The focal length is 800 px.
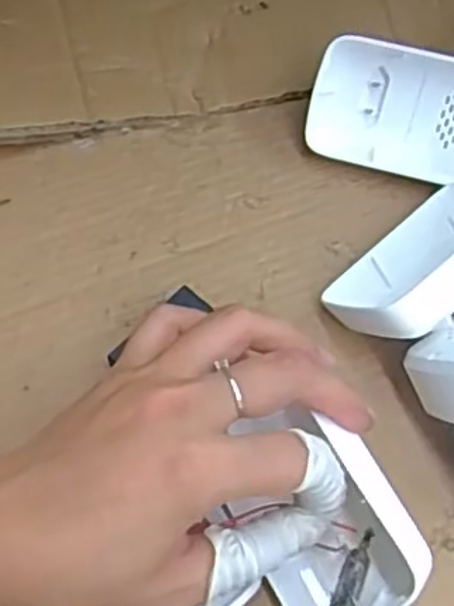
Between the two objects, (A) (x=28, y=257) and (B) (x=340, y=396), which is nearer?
(B) (x=340, y=396)

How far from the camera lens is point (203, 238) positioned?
0.384 m

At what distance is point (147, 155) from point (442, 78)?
149mm

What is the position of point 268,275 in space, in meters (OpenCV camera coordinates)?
(0.019, -0.013, 0.379)

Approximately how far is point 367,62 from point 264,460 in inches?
8.79

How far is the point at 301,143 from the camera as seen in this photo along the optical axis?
40.6 cm

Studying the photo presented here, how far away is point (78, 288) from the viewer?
369mm

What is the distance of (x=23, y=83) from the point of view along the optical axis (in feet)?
1.330

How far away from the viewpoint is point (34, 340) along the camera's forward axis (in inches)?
14.08

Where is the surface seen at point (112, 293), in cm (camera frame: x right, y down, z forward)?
(-5.4, -0.4, 37.0)

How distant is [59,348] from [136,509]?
5.01 inches

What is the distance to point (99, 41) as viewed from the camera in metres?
0.426

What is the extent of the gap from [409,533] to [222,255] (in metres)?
0.155

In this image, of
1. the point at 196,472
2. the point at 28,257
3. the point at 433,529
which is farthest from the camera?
the point at 28,257

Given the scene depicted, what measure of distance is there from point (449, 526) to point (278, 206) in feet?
0.542

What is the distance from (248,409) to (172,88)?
212 millimetres

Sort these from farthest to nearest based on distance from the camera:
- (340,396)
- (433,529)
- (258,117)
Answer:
1. (258,117)
2. (433,529)
3. (340,396)

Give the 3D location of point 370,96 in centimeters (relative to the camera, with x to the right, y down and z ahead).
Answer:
(7.2, -10.4, 40.3)

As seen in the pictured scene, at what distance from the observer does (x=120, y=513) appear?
0.246 meters

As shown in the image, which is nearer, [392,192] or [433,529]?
[433,529]

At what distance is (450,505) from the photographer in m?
0.337

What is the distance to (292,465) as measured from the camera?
0.262m

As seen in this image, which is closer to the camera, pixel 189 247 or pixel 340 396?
pixel 340 396
